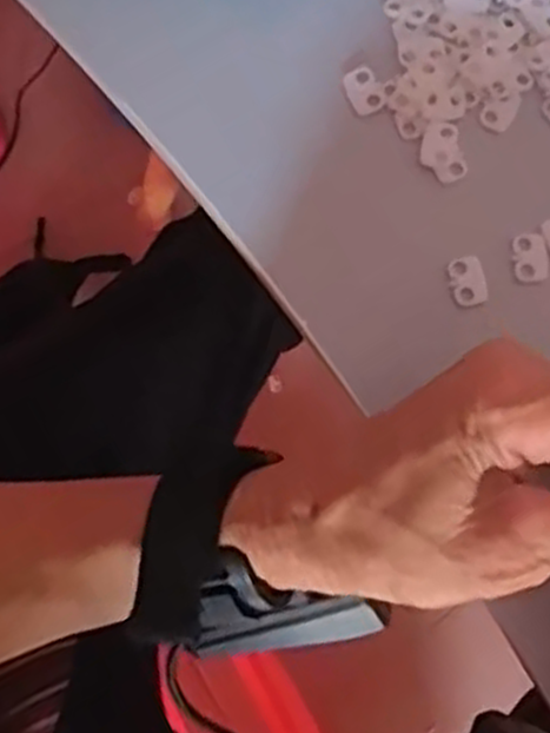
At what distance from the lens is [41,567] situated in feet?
0.99

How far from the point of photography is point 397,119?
0.33m

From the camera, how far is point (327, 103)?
0.34 metres

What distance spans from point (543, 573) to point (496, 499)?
0.02 meters

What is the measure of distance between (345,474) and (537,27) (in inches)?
7.59

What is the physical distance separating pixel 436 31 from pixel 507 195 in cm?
7.0

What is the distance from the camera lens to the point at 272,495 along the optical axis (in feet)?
0.93

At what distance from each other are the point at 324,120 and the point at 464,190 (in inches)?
2.34

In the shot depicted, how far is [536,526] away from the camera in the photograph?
245 mm

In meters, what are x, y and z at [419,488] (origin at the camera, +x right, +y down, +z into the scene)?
(0.040, 0.033, 0.252)

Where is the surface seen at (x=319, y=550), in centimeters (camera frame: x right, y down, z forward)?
(1.3, 5.2, 26.7)

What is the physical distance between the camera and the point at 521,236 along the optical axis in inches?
12.80

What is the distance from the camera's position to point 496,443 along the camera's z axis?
0.25 metres

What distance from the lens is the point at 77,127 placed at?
1.09m

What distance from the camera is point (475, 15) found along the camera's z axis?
333mm

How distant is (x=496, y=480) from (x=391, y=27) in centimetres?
18.3

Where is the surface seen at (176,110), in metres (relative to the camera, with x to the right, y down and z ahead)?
(-0.038, -0.099, 0.346)

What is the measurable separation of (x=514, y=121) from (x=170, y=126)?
133mm
